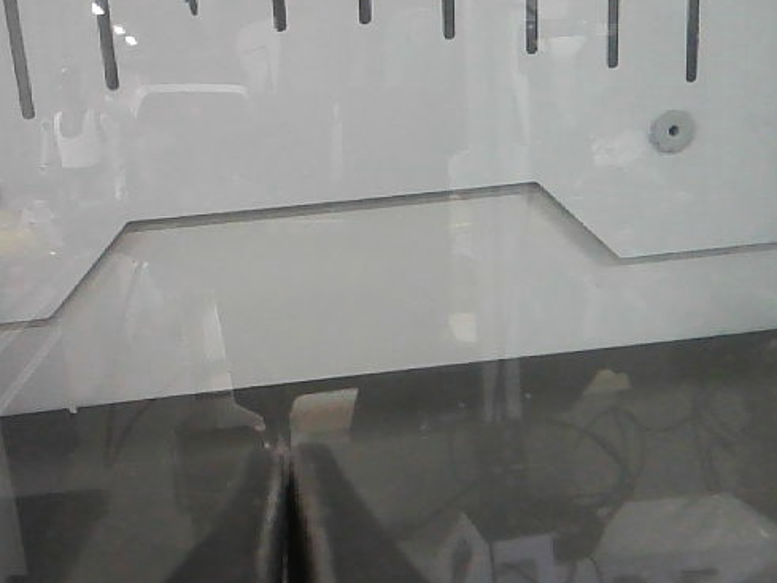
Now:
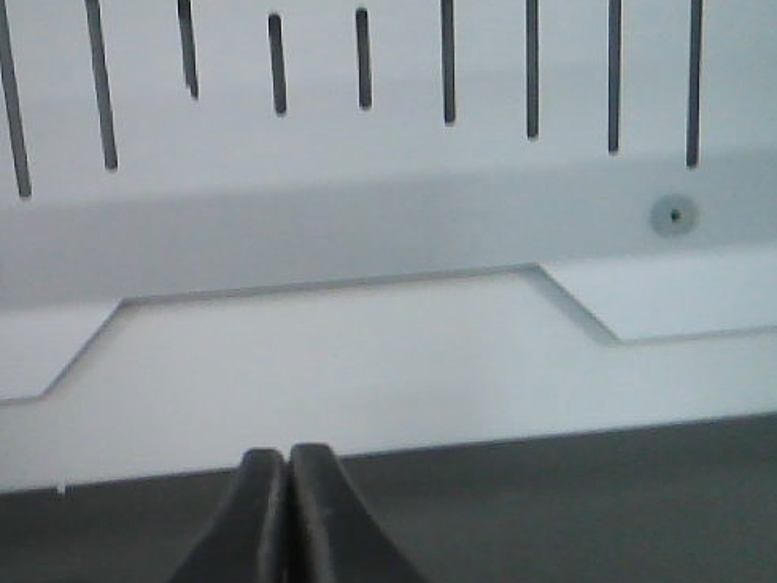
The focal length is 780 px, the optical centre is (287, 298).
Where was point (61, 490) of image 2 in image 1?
[73, 410]
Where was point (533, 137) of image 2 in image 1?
[532, 53]
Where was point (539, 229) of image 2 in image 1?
[539, 145]
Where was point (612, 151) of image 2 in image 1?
[611, 66]
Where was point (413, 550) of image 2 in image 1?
[415, 452]
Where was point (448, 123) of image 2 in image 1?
[448, 36]
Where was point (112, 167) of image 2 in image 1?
[113, 86]
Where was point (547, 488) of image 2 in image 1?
[545, 397]
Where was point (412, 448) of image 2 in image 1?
[413, 366]
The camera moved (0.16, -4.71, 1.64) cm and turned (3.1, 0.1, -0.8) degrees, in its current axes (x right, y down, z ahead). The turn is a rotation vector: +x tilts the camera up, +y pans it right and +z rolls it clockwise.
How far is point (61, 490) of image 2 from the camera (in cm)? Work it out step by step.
In image 1: (73, 410)
Lens distortion: small
Corrected for the turn = (73, 410) rotated by (-3.1, -0.1, 0.8) degrees = (68, 450)
Disparity in y = 450 - 490 = -40 px
Pixels from centre = 450 - 298 = 152 px
Depth = (focal length * move down - pixels from centre * move ahead) / disparity = (780 * (-4.71) - 152 * 1.64) / (-40) = (-3673.8 - 249.28) / (-40) = -3923.08 / (-40) = 98.1 cm
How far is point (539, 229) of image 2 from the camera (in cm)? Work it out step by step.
In image 1: (539, 145)
Lens distortion: small
Corrected for the turn = (539, 145) rotated by (-3.1, -0.1, 0.8) degrees = (537, 192)
Disparity in y = 192 - 229 = -37 px
Pixels from centre = 192 - 298 = -106 px
Depth = (focal length * move down - pixels from centre * move ahead) / disparity = (780 * (-4.71) - (-106) * 1.64) / (-37) = (-3673.8 - (-173.84)) / (-37) = -3499.96 / (-37) = 94.6 cm
